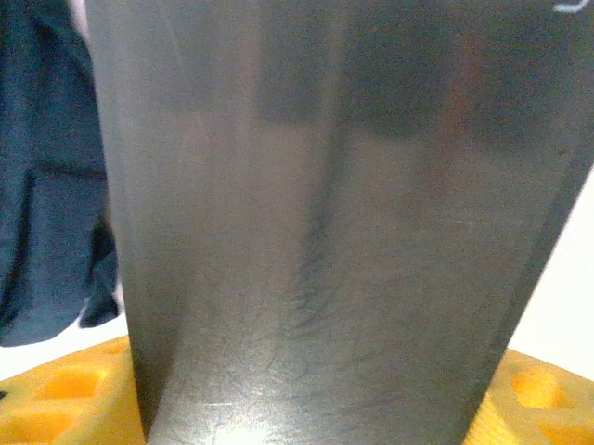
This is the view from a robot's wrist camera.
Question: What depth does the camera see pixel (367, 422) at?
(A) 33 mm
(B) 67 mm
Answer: (B)

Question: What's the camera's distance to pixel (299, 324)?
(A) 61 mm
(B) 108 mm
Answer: (A)

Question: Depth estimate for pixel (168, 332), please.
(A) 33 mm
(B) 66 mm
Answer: (B)

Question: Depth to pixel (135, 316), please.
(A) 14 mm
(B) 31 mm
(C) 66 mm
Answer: (C)

